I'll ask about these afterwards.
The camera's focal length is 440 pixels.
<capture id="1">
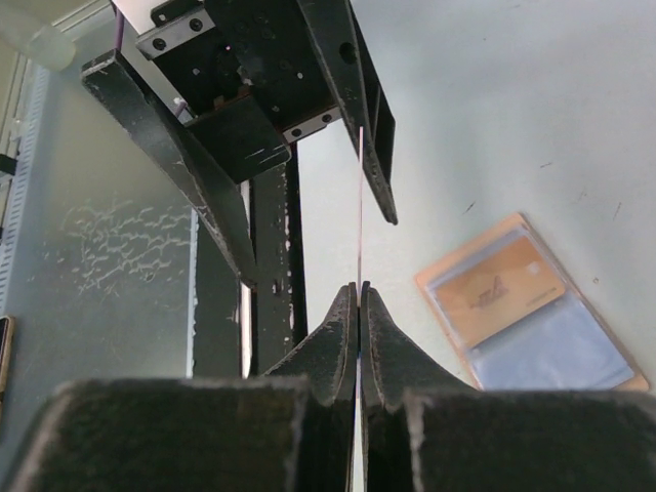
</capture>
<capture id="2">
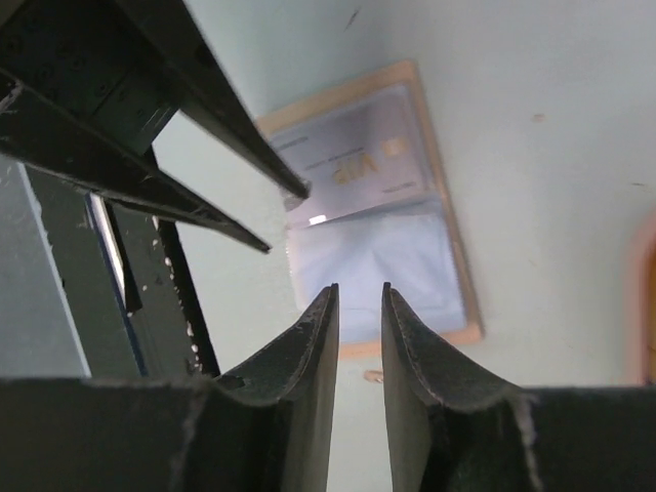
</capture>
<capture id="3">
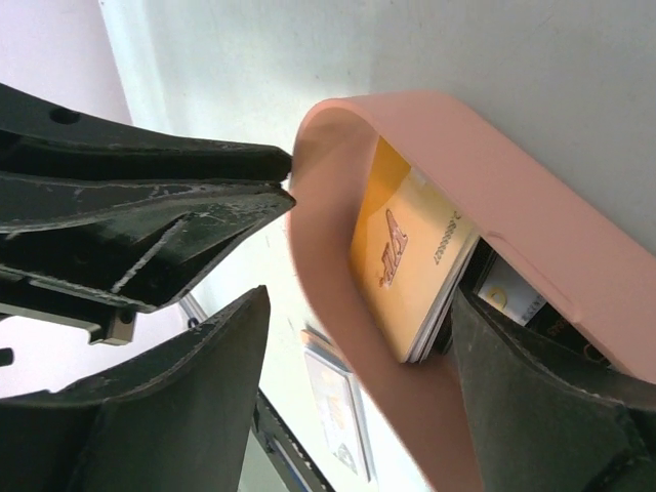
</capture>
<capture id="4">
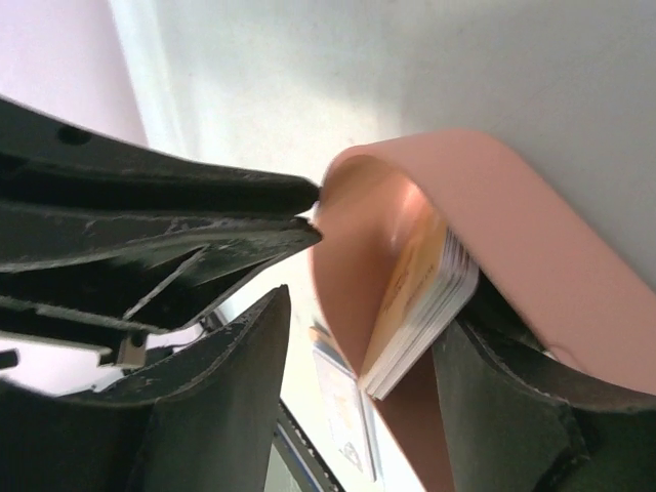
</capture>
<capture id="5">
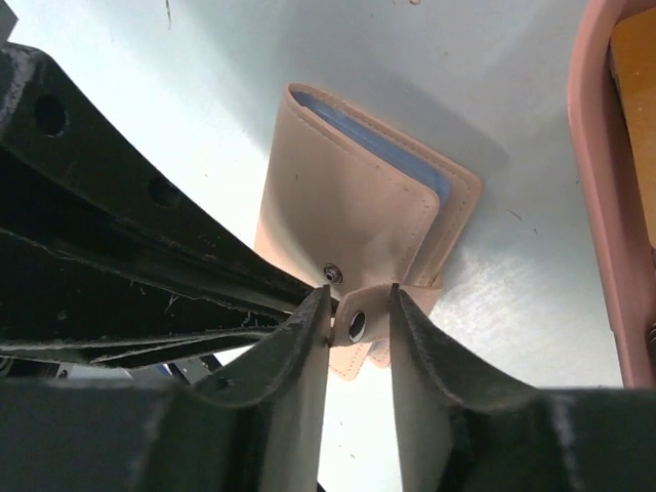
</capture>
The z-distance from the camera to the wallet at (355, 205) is 5.7 inches.
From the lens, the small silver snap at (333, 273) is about 6.4 inches away.
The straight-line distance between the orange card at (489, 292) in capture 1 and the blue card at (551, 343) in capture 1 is 2.3 inches.
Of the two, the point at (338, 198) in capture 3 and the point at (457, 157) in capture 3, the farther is the point at (338, 198) in capture 3.
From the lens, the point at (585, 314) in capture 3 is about 3.4 inches away.
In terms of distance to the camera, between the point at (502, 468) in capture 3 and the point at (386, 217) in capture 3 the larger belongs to the point at (386, 217) in capture 3.
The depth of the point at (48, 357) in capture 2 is 16.2 inches.
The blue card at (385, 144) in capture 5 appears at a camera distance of 5.8 inches.
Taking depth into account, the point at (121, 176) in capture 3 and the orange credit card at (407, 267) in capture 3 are 4.3 inches apart.
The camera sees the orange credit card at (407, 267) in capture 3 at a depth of 6.1 inches.
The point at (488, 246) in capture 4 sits 3.9 inches from the camera.
